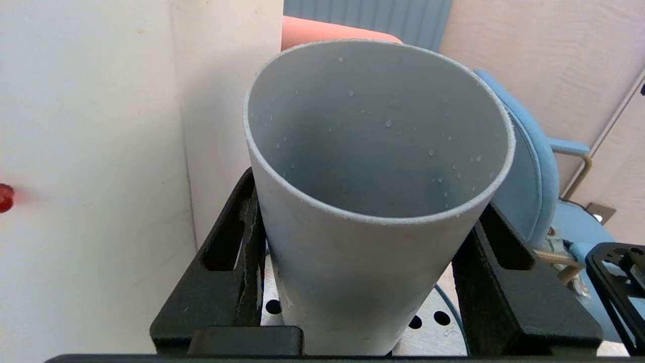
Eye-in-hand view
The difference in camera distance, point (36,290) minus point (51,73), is 1.1 inches.
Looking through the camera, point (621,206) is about 47.5 inches away.
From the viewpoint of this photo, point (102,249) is 4.3 inches away.
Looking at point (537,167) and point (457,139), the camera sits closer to point (457,139).
